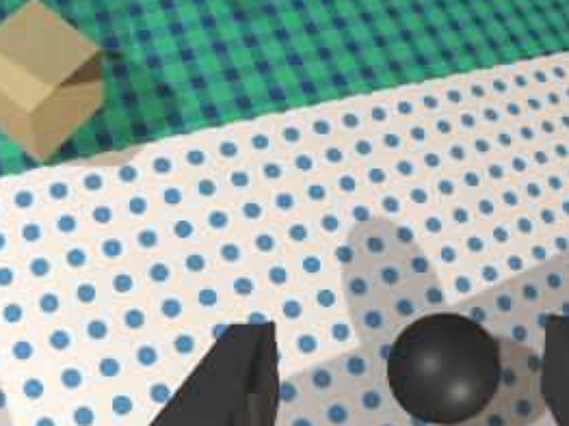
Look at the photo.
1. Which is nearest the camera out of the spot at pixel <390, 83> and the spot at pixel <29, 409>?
The spot at pixel <29, 409>
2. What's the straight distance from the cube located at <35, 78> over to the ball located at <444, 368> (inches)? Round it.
7 inches
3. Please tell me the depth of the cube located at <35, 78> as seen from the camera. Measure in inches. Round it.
9 inches
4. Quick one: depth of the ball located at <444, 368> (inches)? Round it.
8 inches
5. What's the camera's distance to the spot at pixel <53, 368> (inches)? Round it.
9 inches
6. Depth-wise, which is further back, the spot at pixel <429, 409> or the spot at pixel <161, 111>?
The spot at pixel <161, 111>
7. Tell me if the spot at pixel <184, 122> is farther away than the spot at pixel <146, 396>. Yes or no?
Yes
